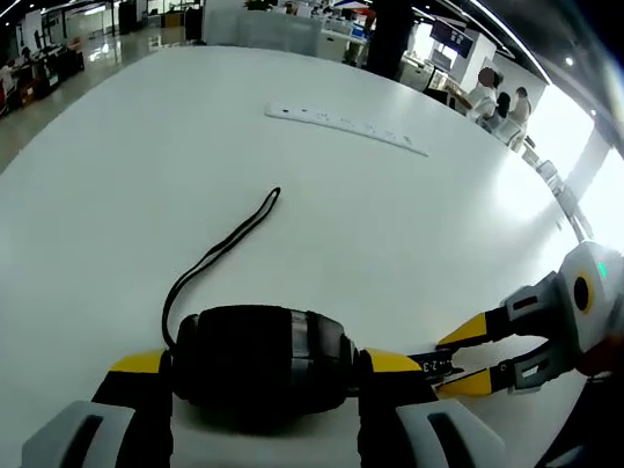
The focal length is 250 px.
### Quick one: depth of pixel column 455, row 268? Use mm. Leave out the unit.
237

### Quick one: depth of pixel column 232, row 203? Use mm. Leave out the unit.
221

### Quick one: depth of pixel column 342, row 134? Use mm. Leave out the unit.
338

### Quick one: depth of pixel column 347, row 209? Use mm. Leave out the unit.
248

